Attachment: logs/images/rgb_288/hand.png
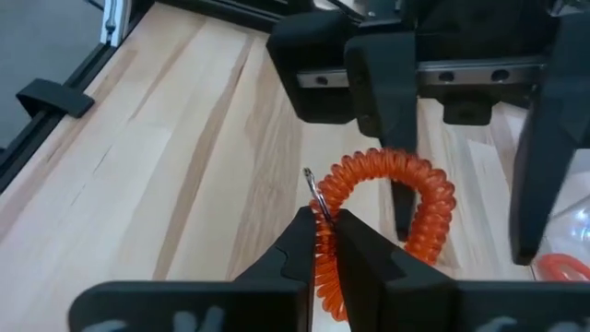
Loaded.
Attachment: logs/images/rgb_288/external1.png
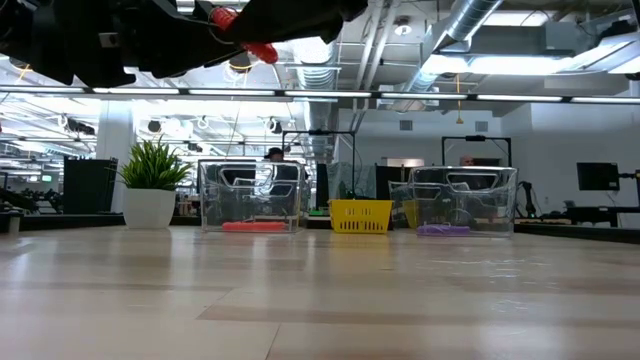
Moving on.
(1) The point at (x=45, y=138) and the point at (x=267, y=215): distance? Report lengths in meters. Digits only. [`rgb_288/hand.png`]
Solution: 0.209
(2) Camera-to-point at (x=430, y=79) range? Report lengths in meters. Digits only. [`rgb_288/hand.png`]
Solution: 0.132
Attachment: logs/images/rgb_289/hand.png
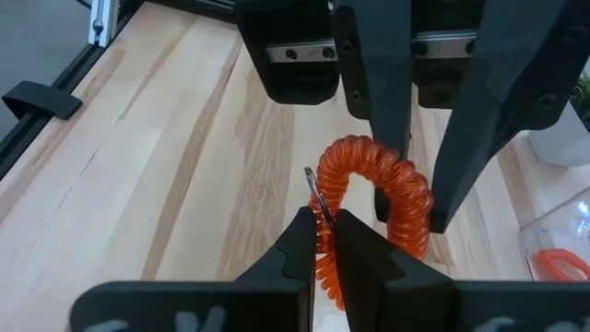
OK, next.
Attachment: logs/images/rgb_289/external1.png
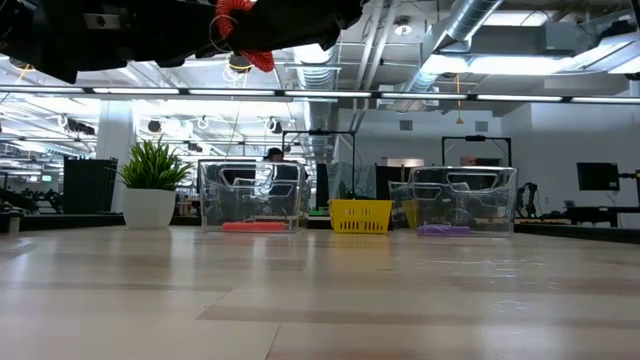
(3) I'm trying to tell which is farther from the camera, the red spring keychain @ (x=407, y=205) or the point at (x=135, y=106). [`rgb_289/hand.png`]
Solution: point at (x=135, y=106)
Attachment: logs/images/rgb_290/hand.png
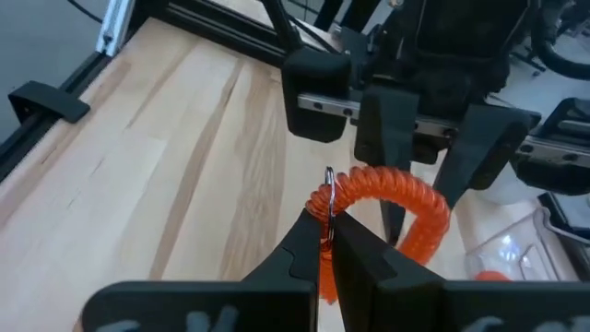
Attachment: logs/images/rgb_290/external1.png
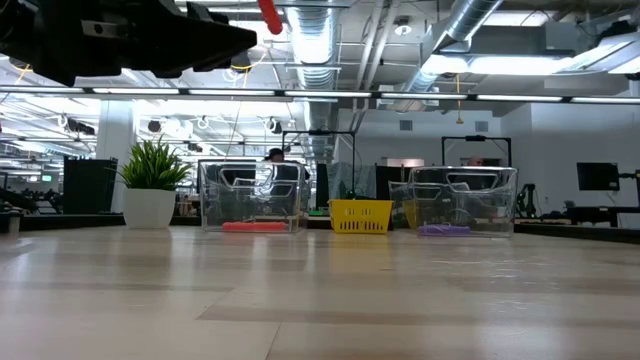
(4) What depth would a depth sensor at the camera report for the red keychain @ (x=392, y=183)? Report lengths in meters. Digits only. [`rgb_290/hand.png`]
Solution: 0.098
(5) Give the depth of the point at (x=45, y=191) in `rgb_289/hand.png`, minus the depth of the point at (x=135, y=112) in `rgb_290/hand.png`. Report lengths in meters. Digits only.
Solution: -0.082
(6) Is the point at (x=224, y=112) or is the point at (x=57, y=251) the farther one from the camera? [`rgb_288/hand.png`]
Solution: point at (x=224, y=112)
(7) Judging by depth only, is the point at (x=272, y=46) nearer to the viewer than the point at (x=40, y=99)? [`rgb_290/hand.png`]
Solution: No.
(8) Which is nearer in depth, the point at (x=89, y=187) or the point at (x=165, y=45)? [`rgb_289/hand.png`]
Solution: point at (x=89, y=187)
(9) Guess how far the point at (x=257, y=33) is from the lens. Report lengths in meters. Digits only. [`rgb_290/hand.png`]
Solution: 0.468
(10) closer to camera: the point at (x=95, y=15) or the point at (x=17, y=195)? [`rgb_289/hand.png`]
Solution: point at (x=17, y=195)
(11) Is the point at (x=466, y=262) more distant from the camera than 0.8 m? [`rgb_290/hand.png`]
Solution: No.
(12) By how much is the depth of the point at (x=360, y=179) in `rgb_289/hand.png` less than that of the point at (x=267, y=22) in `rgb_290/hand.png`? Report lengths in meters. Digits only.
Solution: 0.196
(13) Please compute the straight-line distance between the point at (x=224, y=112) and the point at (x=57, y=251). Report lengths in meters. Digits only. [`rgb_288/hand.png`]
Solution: 0.191
